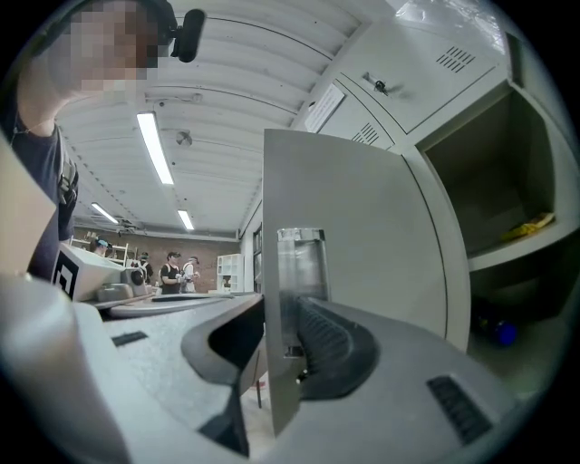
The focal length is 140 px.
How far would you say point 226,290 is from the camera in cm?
405.7

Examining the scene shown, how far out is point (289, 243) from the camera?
0.391 feet

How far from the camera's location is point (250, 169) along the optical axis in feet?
7.241

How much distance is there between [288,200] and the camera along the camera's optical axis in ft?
0.421

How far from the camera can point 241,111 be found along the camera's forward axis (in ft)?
4.081

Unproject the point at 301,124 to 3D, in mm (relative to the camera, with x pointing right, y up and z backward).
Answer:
(213, 1204, -1318)

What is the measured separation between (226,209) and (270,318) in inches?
145.87

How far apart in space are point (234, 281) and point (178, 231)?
2540 mm

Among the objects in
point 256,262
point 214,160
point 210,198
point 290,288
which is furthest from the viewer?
point 256,262

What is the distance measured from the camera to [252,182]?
8.319 ft

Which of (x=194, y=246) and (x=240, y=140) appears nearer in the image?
(x=240, y=140)

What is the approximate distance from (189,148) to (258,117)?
1099mm

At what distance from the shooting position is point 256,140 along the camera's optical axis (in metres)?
1.658

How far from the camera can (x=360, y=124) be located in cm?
27.1

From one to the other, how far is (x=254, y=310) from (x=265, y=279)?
1.07 inches

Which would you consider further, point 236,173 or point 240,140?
point 236,173

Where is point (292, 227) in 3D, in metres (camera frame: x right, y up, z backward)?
(0.009, 0.003, -0.122)
